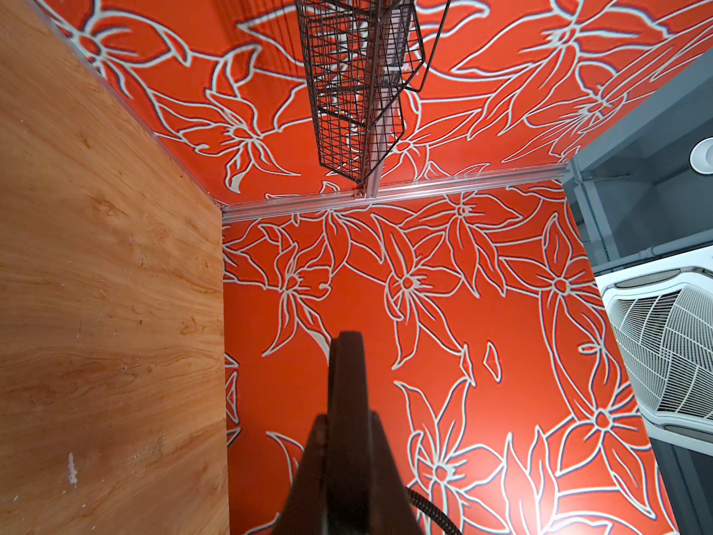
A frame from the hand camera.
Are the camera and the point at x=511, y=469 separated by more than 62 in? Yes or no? no
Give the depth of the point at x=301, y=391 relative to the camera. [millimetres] Maybe 726 mm.
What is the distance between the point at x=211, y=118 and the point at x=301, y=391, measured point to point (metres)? Just about 0.580 m.
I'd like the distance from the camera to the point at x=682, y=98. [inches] About 71.2 in from the camera.
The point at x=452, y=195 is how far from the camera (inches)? Its depth is about 33.2 in.
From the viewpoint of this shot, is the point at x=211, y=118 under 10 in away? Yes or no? no
